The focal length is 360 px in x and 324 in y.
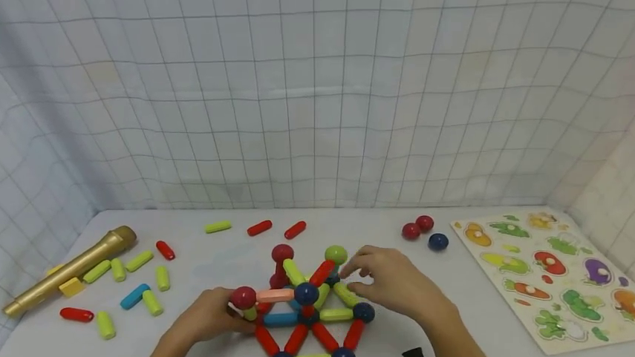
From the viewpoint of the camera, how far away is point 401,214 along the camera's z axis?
0.747m

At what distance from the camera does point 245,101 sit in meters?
0.581

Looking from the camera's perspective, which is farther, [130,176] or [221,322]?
[130,176]

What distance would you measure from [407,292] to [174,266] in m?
0.431

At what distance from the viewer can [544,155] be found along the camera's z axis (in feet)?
2.258

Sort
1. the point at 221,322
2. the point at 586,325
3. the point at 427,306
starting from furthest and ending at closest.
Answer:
the point at 586,325 → the point at 221,322 → the point at 427,306

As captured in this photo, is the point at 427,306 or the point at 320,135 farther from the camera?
the point at 320,135

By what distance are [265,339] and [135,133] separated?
17.55 inches

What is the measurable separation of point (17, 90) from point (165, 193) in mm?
300

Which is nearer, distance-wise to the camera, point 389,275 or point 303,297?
point 389,275

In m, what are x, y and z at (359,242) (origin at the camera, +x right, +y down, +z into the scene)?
(0.082, 0.137, 0.683)

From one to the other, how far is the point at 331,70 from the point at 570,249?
1.834 feet

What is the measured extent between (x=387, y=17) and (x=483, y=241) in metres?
0.463

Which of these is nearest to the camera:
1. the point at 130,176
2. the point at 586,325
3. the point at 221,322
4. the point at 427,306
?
the point at 427,306

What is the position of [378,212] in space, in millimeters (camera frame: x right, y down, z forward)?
(129, 81, 752)

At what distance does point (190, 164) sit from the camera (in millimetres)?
667

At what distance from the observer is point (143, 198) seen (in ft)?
2.420

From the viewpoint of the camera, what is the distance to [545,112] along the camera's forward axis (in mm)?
638

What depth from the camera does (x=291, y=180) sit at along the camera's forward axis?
2.303ft

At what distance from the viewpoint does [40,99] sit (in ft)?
1.865

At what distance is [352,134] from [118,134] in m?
0.413

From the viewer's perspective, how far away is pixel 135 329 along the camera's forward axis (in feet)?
1.713

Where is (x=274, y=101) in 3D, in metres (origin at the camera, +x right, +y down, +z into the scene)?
(-0.070, -0.135, 0.582)
